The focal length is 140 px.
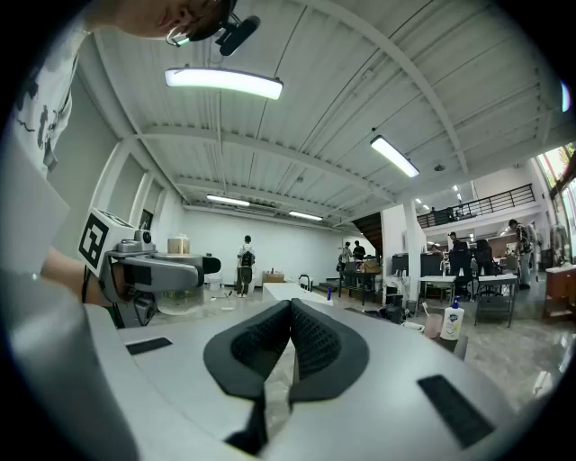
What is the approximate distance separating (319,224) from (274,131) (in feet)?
14.515

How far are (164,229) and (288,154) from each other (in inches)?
160.06

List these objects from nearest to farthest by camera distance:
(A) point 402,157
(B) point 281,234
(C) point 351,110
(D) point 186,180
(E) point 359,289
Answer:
(C) point 351,110, (A) point 402,157, (D) point 186,180, (E) point 359,289, (B) point 281,234

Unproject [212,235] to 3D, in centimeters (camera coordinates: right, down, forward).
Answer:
(-294.3, 14.2, 469.7)

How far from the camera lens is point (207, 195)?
3458 millimetres

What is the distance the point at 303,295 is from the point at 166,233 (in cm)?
431.0

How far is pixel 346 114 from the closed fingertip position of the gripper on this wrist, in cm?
232.1

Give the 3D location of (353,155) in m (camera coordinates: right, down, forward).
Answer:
(1.175, -1.451, 2.259)

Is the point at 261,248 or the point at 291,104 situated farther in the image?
the point at 261,248

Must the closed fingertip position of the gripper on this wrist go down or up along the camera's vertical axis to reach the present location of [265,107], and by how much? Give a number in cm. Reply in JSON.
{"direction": "up", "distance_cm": 176.9}

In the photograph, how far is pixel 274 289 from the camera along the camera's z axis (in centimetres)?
261.0

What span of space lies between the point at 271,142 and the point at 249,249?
3224mm

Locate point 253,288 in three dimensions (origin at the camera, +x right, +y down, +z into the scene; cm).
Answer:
(-129.3, 194.2, 435.6)

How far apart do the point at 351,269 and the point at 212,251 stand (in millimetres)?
5073

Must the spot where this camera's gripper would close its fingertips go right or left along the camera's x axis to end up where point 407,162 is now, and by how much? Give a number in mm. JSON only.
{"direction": "right", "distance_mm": 1903}

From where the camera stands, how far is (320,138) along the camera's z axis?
1976 mm

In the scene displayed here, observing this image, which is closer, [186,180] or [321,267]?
[186,180]

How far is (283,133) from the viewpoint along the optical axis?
194.3 cm

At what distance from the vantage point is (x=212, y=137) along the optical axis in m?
1.766

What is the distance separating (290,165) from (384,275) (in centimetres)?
398.9

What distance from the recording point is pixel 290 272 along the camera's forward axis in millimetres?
5495

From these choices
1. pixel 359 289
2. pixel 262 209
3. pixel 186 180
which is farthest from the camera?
pixel 262 209

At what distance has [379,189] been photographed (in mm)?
3107

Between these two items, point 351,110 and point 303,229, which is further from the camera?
point 303,229

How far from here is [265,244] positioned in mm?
5330

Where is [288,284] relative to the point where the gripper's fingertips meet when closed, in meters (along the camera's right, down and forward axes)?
(-0.062, 1.238, 3.061)

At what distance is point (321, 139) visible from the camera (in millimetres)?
1992
